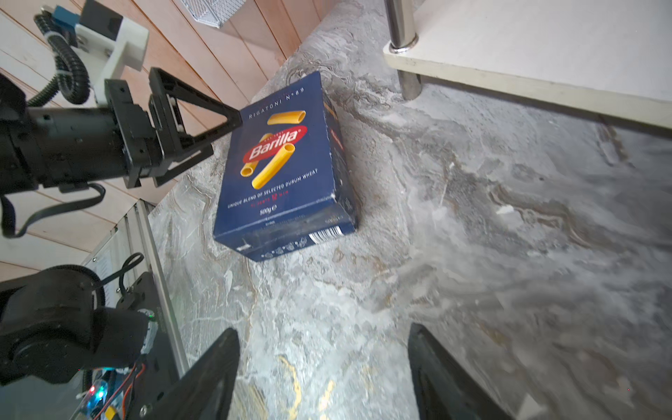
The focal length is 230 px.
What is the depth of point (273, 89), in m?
0.48
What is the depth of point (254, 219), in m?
0.22
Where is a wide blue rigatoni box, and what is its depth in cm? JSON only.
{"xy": [287, 182], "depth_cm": 23.1}
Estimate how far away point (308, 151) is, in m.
0.24
